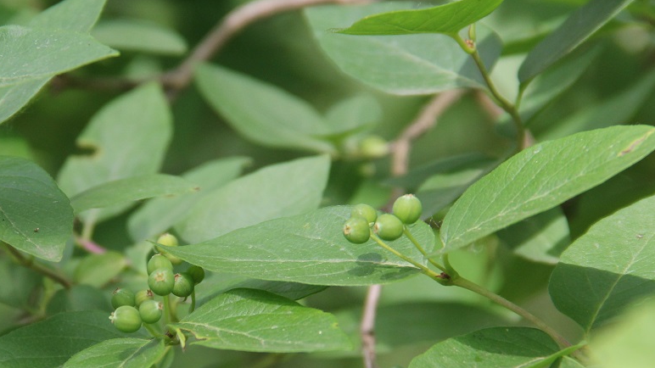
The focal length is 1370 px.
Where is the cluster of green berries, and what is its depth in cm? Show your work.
Location: (156, 287)
Opposite edges: (115, 327), (182, 260)
Size in the image = sqrt((182 - 115)**2 + (327 - 260)**2) = 95 px
Physical size ~ 1.9 cm
Depth = focal length * physical size / size in the image = 1370 * 1.9 / 95 = 27.4 cm
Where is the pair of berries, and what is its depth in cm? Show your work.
Location: (383, 221)
Opposite edges: (344, 231), (422, 208)
Size in the image = sqrt((422 - 344)**2 + (231 - 208)**2) = 81 px
Physical size ~ 1.5 cm
Depth = focal length * physical size / size in the image = 1370 * 1.5 / 81 = 25.4 cm
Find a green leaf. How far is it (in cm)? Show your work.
Location: (305, 251)
Opposite edges: (174, 248), (433, 243)
Size in the image = sqrt((433 - 174)**2 + (248 - 243)**2) = 259 px
Physical size ~ 5.0 cm
Depth = focal length * physical size / size in the image = 1370 * 5.0 / 259 = 26.4 cm
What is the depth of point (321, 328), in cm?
25.2
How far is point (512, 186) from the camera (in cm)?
25.6
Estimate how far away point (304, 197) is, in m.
0.311
